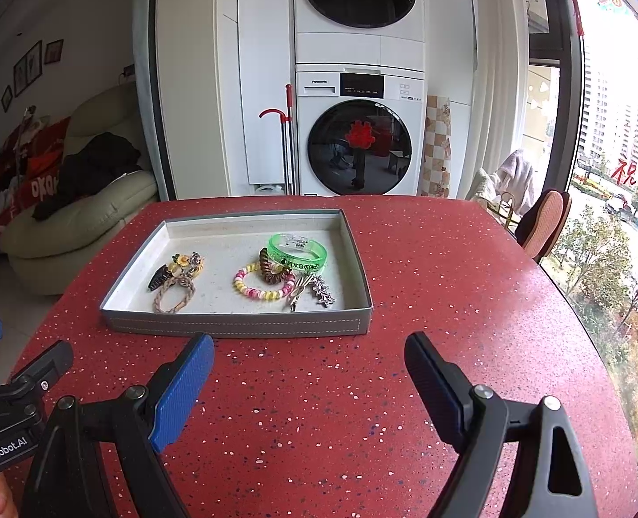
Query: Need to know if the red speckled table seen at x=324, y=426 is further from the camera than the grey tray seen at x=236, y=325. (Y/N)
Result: N.
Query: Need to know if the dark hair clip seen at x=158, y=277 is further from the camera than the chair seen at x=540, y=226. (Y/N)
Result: N.
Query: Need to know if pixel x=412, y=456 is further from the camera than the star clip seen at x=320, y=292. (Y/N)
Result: N.
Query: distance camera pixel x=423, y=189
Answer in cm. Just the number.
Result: 136.3
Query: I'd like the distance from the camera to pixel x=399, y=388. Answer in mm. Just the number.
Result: 209
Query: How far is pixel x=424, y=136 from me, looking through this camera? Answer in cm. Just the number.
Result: 119.9
